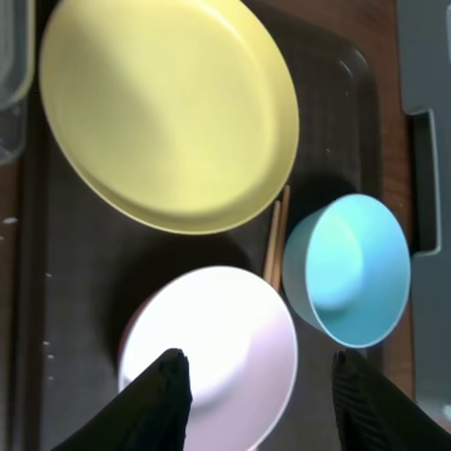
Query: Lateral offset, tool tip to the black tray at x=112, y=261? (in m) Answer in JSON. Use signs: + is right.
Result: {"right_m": -0.093}
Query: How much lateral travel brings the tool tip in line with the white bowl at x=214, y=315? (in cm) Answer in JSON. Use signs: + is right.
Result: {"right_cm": -3.1}
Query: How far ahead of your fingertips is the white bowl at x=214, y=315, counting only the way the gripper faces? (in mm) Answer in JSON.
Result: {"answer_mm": 163}
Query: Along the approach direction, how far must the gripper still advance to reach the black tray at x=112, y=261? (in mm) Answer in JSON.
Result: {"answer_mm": 152}
